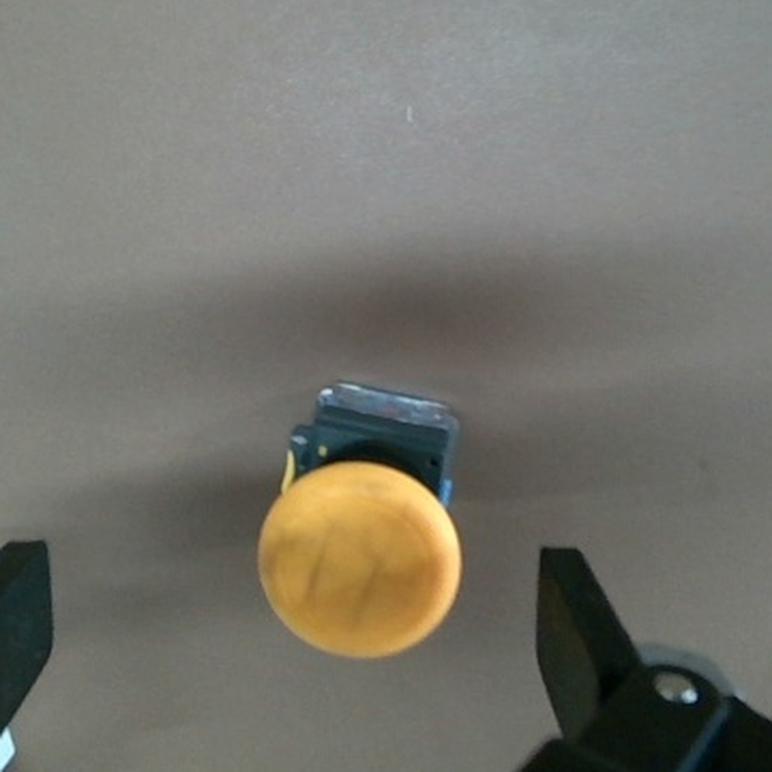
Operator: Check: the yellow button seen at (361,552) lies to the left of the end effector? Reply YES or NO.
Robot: NO
